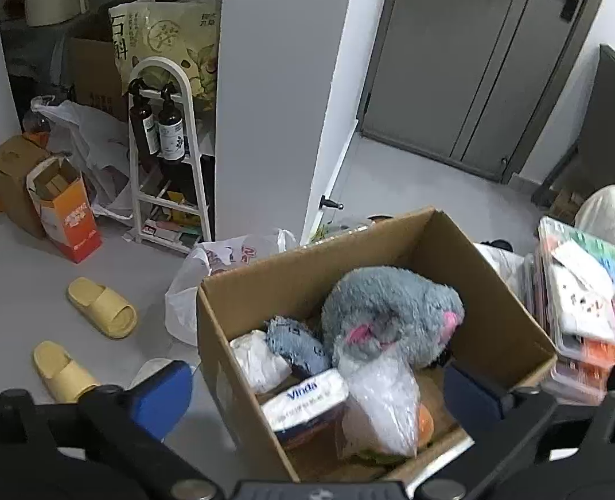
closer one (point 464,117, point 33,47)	Point 33,47.
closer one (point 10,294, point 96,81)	Point 10,294.
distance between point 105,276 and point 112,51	70.4 cm.
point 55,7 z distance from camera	118.1 cm.
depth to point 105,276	117.9 cm.
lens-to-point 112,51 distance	115.0 cm.
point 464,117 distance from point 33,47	178.5 cm.
